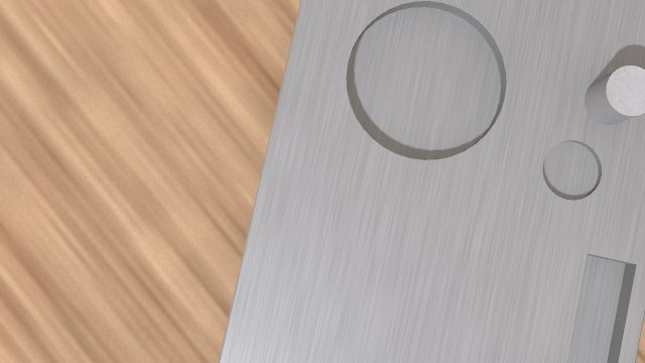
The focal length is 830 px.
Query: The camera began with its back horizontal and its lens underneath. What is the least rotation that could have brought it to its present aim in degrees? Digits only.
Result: 5
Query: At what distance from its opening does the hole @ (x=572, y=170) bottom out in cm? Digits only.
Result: 0.3
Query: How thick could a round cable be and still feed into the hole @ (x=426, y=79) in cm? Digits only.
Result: 5.2
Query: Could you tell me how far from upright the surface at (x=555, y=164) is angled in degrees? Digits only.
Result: 90
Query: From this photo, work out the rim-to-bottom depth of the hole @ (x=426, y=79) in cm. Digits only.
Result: 0.7
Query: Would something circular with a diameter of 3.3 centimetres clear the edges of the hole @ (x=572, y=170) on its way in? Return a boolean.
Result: False
